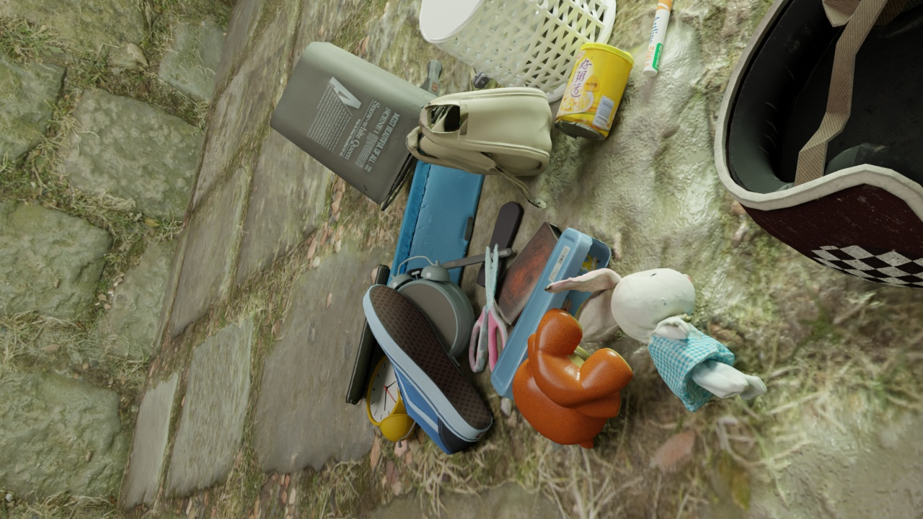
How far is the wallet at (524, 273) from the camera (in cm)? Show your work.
Opposite edges: (549, 223), (503, 316)
Actual span across the line of sight: about 13.1 cm
Span in the image = sqrt((549 - 503)^2 + (316 - 223)^2) = 104 px
Focal length: about 660 px
Depth = focal length * actual span / span in the image = 660 * 13.1 / 104 = 83.1 cm
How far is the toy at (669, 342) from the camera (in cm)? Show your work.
Opposite edges: (546, 286), (766, 390)
Actual span across the line of sight: about 22.3 cm
Span in the image = sqrt((766 - 546)^2 + (390 - 286)^2) = 243 px
Depth = focal length * actual span / span in the image = 660 * 22.3 / 243 = 60.6 cm
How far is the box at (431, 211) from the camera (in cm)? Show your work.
Opposite edges: (419, 161), (394, 274)
Actual span across the line of sight: about 17.6 cm
Span in the image = sqrt((419 - 394)^2 + (274 - 161)^2) = 116 px
Depth = focal length * actual span / span in the image = 660 * 17.6 / 116 = 100.1 cm
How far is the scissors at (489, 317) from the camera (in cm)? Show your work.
Opposite edges: (497, 244), (474, 372)
Actual span across the line of sight: about 17.1 cm
Span in the image = sqrt((497 - 474)^2 + (372 - 244)^2) = 130 px
Depth = focal length * actual span / span in the image = 660 * 17.1 / 130 = 86.8 cm
